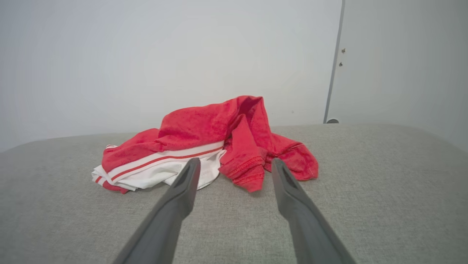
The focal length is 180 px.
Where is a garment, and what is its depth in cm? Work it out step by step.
Position in the image: (226, 125)
Endpoints: (106, 173), (281, 136)
Span in pixels = √((281 − 106)² + (173 − 136)²) = 179 px
Actual span ≈ 24.1 cm
Distance = focal length × actual span ÷ span in pixels = 180 × 24.1 ÷ 179 = 24.2 cm
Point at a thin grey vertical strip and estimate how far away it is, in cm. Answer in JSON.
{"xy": [337, 48], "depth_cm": 48.8}
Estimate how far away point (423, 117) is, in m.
0.573
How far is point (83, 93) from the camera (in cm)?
56.9
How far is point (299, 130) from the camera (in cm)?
36.3
